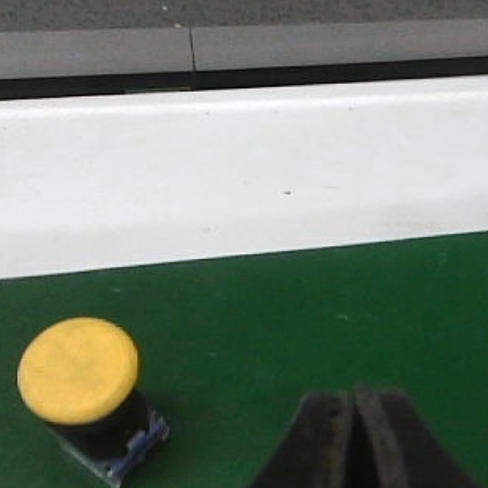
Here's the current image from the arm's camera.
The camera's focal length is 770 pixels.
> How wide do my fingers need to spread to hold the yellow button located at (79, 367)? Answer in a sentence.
The yellow button located at (79, 367) is roughly 38 millimeters across.
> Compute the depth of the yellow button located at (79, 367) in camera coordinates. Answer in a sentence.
Along the camera's viewing axis, the yellow button located at (79, 367) is 261 millimeters out.
